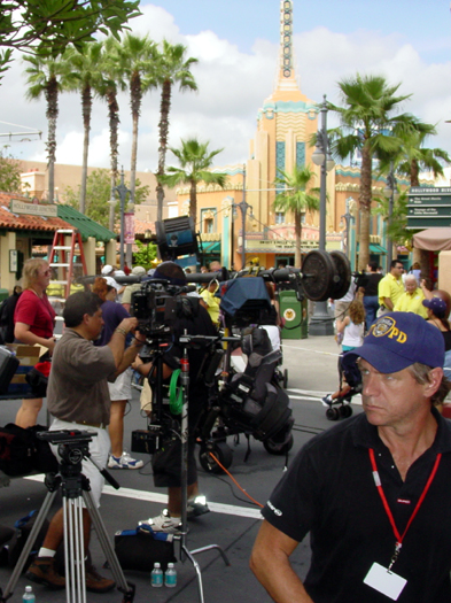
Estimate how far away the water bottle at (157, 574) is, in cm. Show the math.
Opposite edges: (157, 561), (157, 587)
Actual size ≈ 15.9 cm
Size in the image = 587 - 561 = 26 px
Focal length ≈ 690 px
Depth = focal length · actual size / size in the image = 690 · 15.9 / 26 = 422.0 cm
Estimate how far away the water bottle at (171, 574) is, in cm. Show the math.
Opposite edges: (170, 562), (170, 588)
Actual size ≈ 16.1 cm
Size in the image = 588 - 562 = 26 px
Depth = focal length · actual size / size in the image = 690 · 16.1 / 26 = 427.3 cm
